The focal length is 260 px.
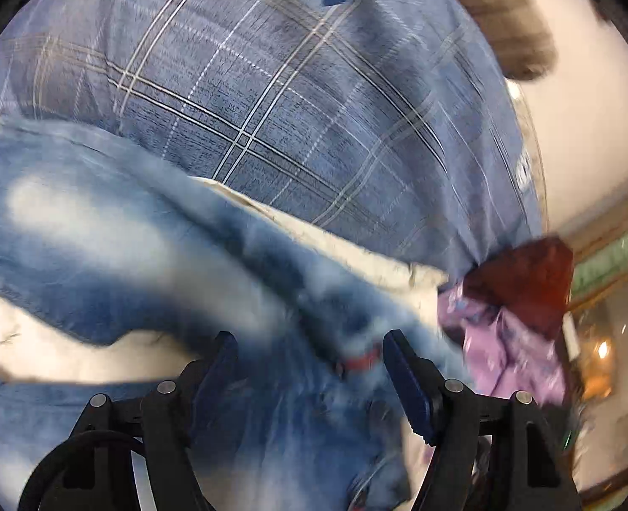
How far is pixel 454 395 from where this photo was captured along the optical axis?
0.234 feet

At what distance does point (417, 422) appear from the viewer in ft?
0.24

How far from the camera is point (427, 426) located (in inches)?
2.63

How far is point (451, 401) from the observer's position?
6.9 cm

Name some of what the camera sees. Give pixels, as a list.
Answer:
- blue plaid pillow (289, 104)
- jeans (107, 248)

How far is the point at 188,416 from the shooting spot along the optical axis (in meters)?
0.06

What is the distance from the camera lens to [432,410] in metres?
0.07

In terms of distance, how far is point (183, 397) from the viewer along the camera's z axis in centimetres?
6.9

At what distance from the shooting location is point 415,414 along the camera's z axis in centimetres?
7.7

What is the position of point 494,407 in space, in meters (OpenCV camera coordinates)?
(0.067, 0.054, 0.066)
